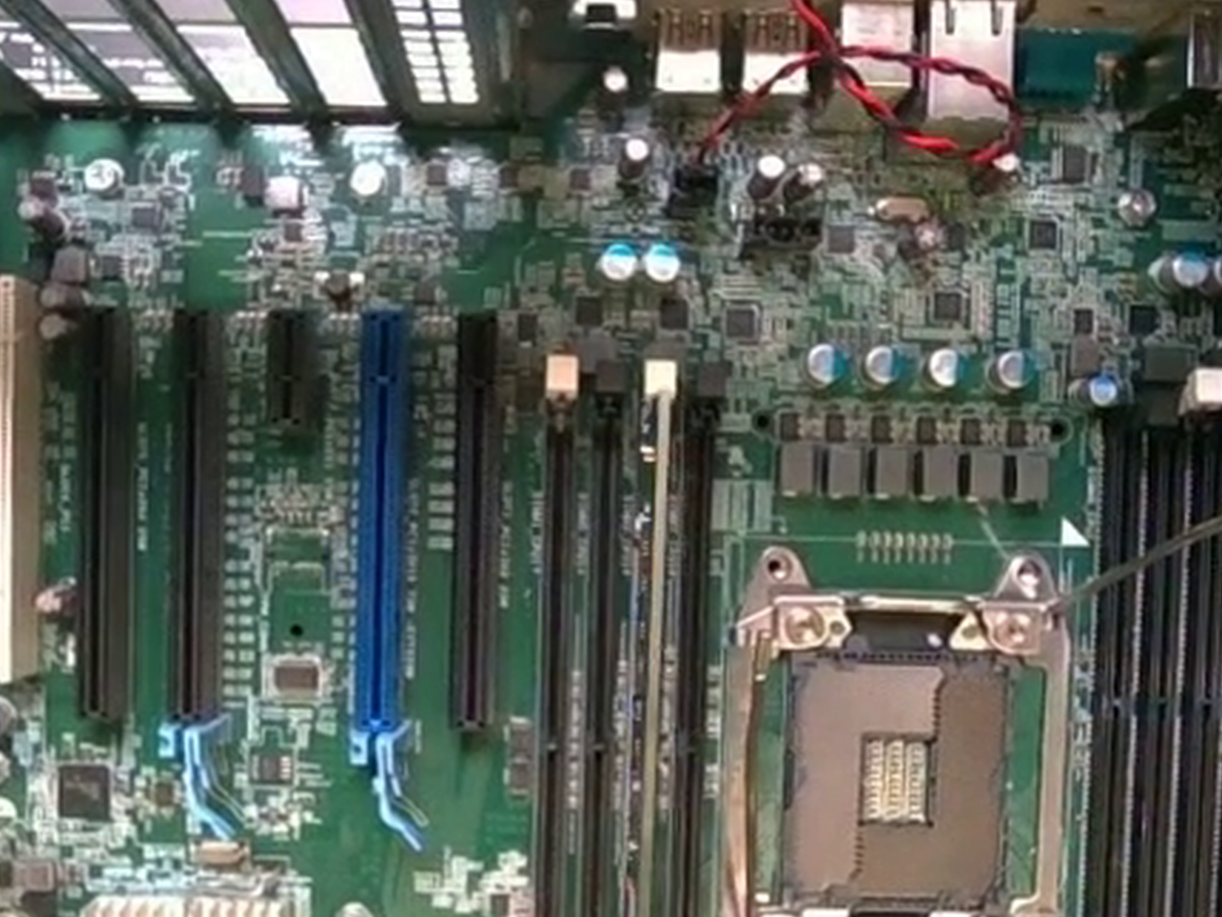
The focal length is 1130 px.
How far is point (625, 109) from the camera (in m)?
0.248
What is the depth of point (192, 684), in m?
0.246
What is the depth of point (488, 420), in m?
0.245
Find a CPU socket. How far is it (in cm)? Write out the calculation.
Location: (890, 776)
Endpoints: (725, 776), (1063, 788)
Apparent span = sqrt((1063 - 725)^2 + (788 - 776)^2) = 338 px
Real span ≈ 7.7 cm
Depth = focal length * real span / apparent span = 1130 * 7.7 / 338 = 25.7 cm
